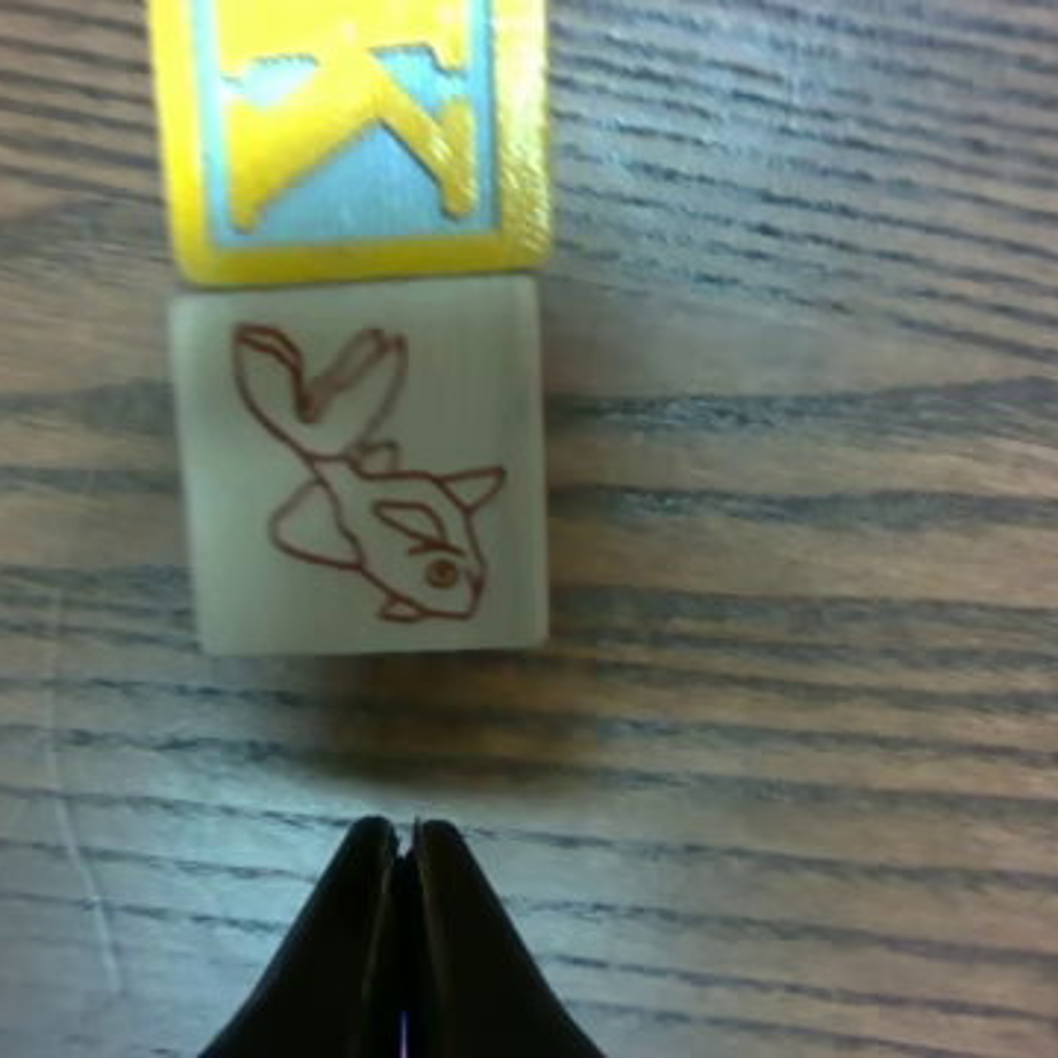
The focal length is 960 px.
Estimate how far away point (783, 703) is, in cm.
11.0
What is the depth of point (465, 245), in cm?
7.3
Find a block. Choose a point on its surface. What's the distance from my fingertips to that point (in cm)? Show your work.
Where the fingertips would meet: pixel (398, 875), depth: about 9.5 cm
Block: pixel (354, 386), depth: about 7.6 cm
Forward = object depth - fingertip depth = 7.6 - 9.5 = -1.9 cm
Right of the fingertips: about -0.3 cm
Down from the fingertips: about -4.6 cm
Total distance = sqrt(forward^2 + right^2 + down^2) = sqrt((-1.9)^2 + (-0.3)^2 + (-4.6)^2) = 5.0 cm
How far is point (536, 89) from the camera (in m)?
0.071
